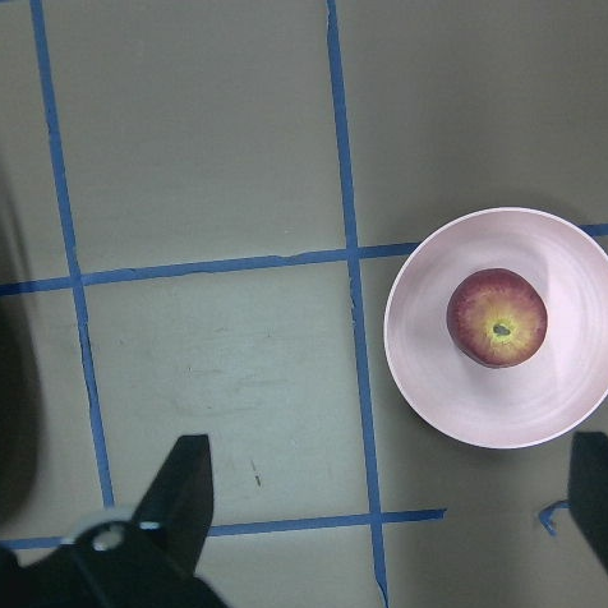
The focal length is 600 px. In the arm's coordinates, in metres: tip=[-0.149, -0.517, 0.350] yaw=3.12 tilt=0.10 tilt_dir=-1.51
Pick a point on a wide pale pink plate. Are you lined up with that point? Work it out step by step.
Wide pale pink plate: at (565, 369)
Where the gripper would land: (373, 305)
Offset right in the picture ≈ 0.162 m
Offset up in the picture ≈ -0.057 m
Picture right, in the arm's axes = (cos(yaw), sin(yaw)) = (cos(3.12), sin(3.12)) = (-1.000, 0.022)
Picture up, in the arm's axes = (-sin(yaw), cos(yaw)) = (-0.022, -1.000)
Move = offset right × picture right + offset up × picture up = 0.162 × (-1.000, 0.022) + (-0.057) × (-0.022, -1.000) = (-0.161, 0.061) m
New position = tip + move = (-0.149, -0.517) + (-0.161, 0.061) = (-0.310, -0.456) m
Length of the move = √((-0.161)² + 0.061²) = 0.172 m
Lined up (within 0.02 m)? 0.172 ≥ 0.02, so no
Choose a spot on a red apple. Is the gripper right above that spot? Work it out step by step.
Red apple: at (496, 317)
Where the gripper would land: (373, 305)
Offset right in the picture ≈ 0.089 m
Offset up in the picture ≈ -0.002 m
Picture right, in the arm's axes = (cos(yaw), sin(yaw)) = (cos(3.12), sin(3.12)) = (-1.000, 0.022)
Picture up, in the arm's axes = (-sin(yaw), cos(yaw)) = (-0.022, -1.000)
Move = offset right × picture right + offset up × picture up = 0.089 × (-1.000, 0.022) + (-0.002) × (-0.022, -1.000) = (-0.089, 0.004) m
New position = tip + move = (-0.149, -0.517) + (-0.089, 0.004) = (-0.238, -0.513) m
Length of the move = √((-0.089)² + 0.004²) = 0.089 m
Lined up (within 0.02 m)? 0.089 ≥ 0.02, so no
